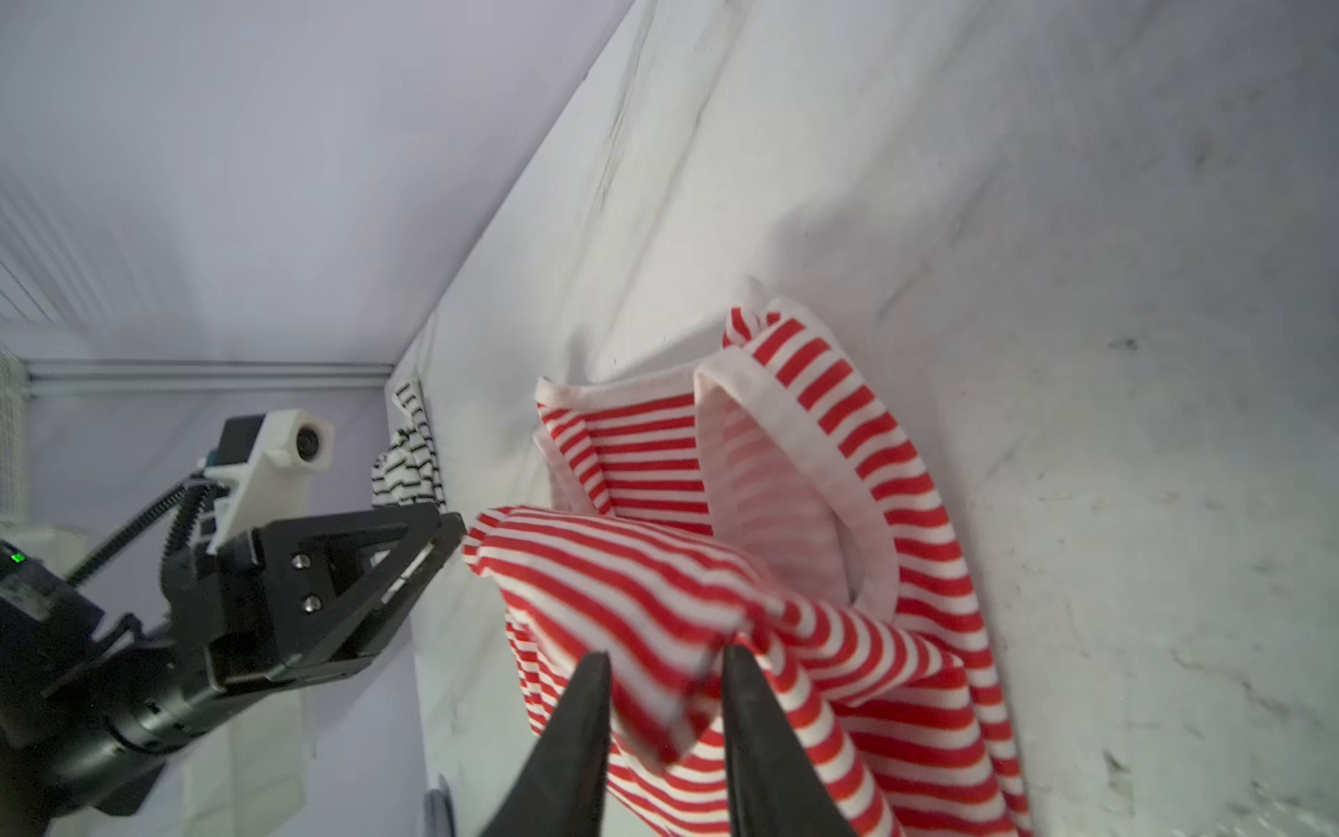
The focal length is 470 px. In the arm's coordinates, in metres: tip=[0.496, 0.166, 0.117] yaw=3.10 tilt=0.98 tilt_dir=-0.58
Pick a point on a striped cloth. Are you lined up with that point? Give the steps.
Striped cloth: at (909, 722)
Spot straight below the gripper: (678, 664)
Error right in the image ≈ 0.014 m
Error up in the image ≈ -0.036 m
Image right, in the arm's axes = (cos(yaw), sin(yaw)) = (cos(3.10), sin(3.10)) = (-0.999, 0.042)
Image up, in the arm's axes = (-sin(yaw), cos(yaw)) = (-0.042, -0.999)
Move = error right × image right + error up × image up = 0.014 × (-0.999, 0.042) + (-0.036) × (-0.042, -0.999) = (-0.012, 0.037) m
Target = tip + move = (0.496, 0.166) + (-0.012, 0.037) = (0.484, 0.203) m
Length of the move = √((-0.012)² + 0.037²) = 0.039 m
Lined up (within 0.02 m)? 0.039 ≥ 0.02, so no
